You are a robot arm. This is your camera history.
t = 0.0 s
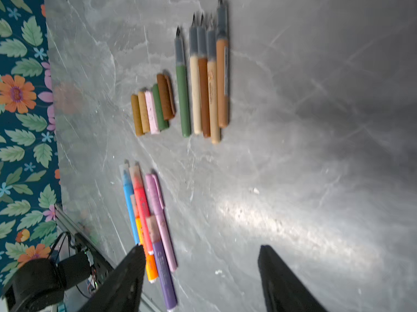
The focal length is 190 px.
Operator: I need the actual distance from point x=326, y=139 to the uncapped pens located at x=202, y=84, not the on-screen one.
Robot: distance from point x=326, y=139 to the uncapped pens located at x=202, y=84 is roughly 127 millimeters
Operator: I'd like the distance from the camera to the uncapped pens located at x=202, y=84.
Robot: The estimated depth of the uncapped pens located at x=202, y=84 from the camera is 200 millimeters.
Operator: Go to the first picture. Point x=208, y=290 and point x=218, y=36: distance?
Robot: Point x=208, y=290 and point x=218, y=36 sit about 282 millimeters from each other.
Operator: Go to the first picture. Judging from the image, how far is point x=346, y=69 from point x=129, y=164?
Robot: A straight line from point x=346, y=69 to point x=129, y=164 would be 311 millimeters long.
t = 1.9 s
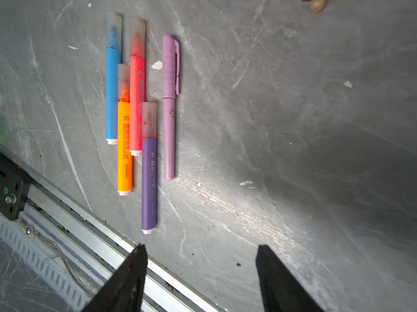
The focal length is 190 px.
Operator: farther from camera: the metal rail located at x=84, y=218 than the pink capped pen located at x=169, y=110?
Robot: Yes
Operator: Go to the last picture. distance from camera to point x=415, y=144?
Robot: The depth of point x=415, y=144 is 146 millimeters.
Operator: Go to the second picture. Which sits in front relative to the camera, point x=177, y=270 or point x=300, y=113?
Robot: For point x=177, y=270 versus point x=300, y=113, closer to the camera is point x=300, y=113.
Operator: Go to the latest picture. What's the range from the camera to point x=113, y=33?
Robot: Along the camera's viewing axis, point x=113, y=33 is 193 millimeters out.
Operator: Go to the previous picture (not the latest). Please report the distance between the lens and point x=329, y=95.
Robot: Point x=329, y=95 has a depth from the camera of 144 millimeters.
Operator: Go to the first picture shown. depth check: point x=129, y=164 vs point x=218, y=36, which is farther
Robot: In terms of distance to the camera, between point x=129, y=164 and point x=218, y=36 the larger belongs to point x=129, y=164.
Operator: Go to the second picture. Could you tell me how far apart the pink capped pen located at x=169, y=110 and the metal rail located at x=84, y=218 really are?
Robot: In the real scene, the pink capped pen located at x=169, y=110 and the metal rail located at x=84, y=218 are separated by 189 millimeters, point to point.
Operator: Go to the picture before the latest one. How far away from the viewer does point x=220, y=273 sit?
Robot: Point x=220, y=273 sits 228 millimeters from the camera.
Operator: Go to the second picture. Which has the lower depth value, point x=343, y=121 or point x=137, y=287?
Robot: Comparing point x=343, y=121 with point x=137, y=287, the nearer to the camera is point x=137, y=287.
